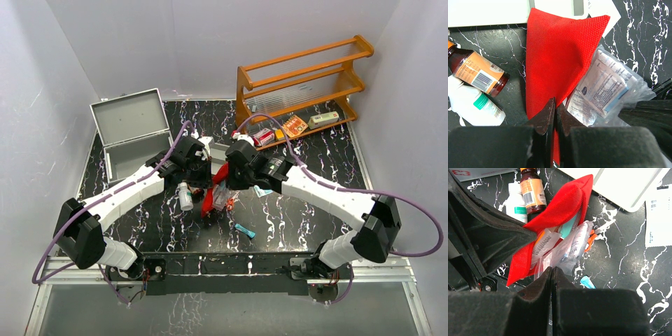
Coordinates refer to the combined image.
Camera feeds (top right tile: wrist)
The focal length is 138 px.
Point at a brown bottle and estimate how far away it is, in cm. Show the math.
Location: (477, 71)
Edge pixels: (466, 82), (481, 55)
Size in the image = √((481 - 466)² + (82 - 55)²) = 31 px
Actual size ≈ 4.2 cm
Distance from the camera = focal length × actual size / size in the image = 138 × 4.2 / 31 = 18.7 cm
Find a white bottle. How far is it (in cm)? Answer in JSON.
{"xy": [474, 105], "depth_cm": 19.3}
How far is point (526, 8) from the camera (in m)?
0.219
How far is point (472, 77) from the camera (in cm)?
18.3
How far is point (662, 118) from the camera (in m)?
0.098
